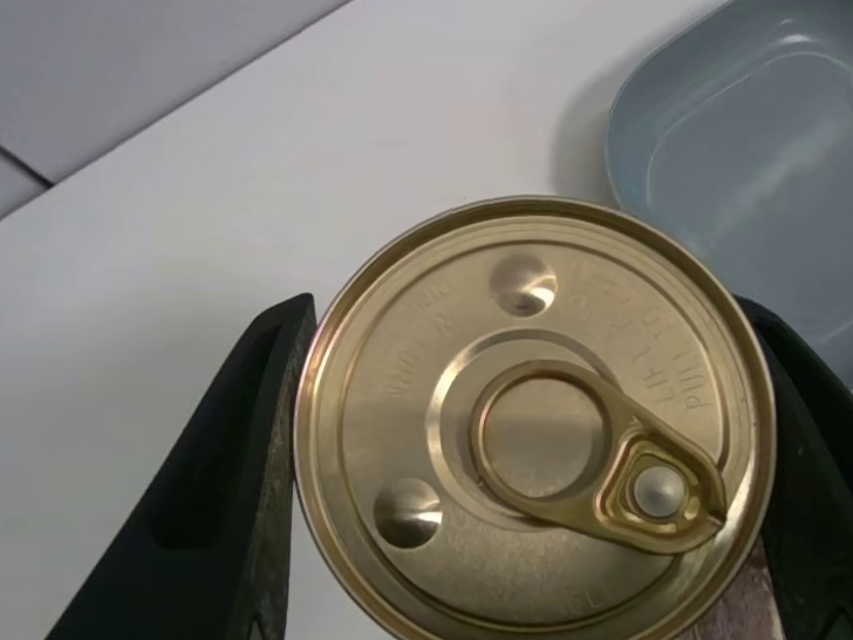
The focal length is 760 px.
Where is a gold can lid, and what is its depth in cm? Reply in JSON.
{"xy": [538, 403], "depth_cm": 10.0}
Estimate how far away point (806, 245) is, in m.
0.27
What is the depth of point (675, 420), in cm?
9.9
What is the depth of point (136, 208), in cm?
27.6
